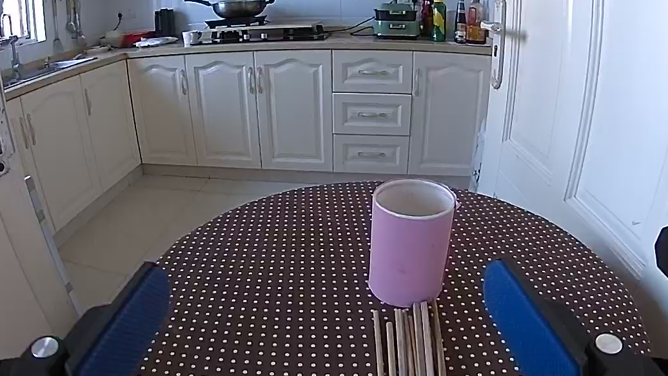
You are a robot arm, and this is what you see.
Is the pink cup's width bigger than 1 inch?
Yes

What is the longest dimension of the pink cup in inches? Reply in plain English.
Lengthwise, the pink cup comes in at around 4.8 inches.

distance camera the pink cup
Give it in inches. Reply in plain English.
The pink cup is at a depth of 13.0 inches.

